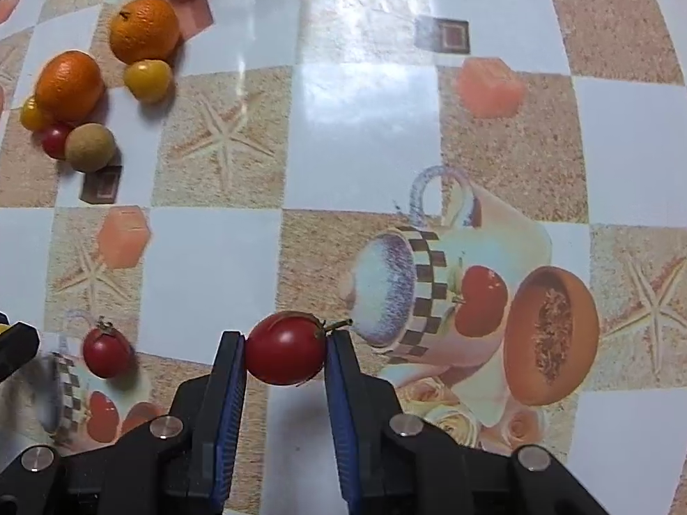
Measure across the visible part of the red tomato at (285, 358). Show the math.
Actual span ≈ 2.1 cm
Edge pixels: (285, 311), (285, 385)
Span in pixels = 385 − 311 = 74 px
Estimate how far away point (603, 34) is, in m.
0.141
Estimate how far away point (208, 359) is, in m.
0.172
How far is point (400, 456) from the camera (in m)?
0.069
